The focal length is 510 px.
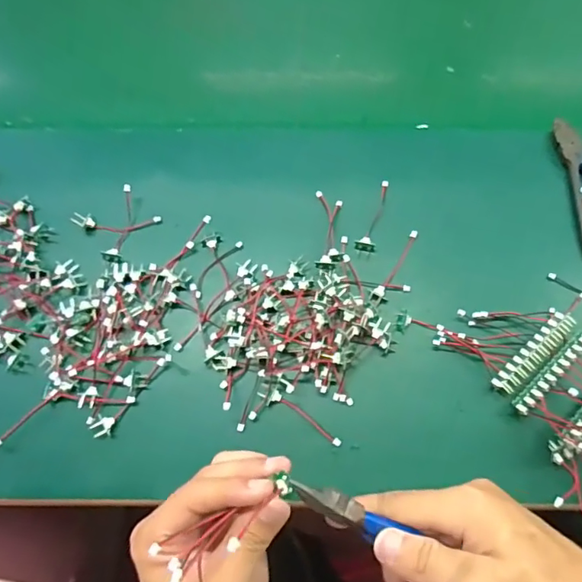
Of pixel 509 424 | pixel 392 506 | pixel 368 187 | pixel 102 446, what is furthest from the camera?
pixel 368 187

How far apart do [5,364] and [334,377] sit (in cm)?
23.8

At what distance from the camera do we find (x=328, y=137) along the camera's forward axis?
0.439 meters

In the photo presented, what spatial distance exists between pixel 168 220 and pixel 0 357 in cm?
15.6

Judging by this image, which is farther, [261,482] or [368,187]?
[368,187]

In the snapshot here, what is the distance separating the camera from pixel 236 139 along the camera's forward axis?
0.443m

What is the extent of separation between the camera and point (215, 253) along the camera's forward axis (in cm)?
40.6

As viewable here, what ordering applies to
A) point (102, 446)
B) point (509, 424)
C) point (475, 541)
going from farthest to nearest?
point (102, 446)
point (509, 424)
point (475, 541)

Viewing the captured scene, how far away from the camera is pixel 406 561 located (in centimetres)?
22.5

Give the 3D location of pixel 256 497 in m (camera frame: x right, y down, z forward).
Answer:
(-0.017, 0.103, 0.244)

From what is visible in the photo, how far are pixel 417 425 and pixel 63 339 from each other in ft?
0.850

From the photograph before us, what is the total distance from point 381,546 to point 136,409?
0.677 ft

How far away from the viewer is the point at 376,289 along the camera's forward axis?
373 mm

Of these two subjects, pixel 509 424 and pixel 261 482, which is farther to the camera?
pixel 509 424

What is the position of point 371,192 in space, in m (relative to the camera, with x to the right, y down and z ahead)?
(0.066, -0.077, 0.409)

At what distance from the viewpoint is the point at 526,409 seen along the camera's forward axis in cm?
31.5

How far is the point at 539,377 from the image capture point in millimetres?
322

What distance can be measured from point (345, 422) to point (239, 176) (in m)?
0.214

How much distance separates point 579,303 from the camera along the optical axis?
349mm

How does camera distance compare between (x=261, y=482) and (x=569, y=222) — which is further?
(x=569, y=222)

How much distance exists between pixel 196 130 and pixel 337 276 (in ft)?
0.593

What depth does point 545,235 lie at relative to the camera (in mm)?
376

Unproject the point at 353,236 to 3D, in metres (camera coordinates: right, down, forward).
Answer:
(0.049, -0.041, 0.394)
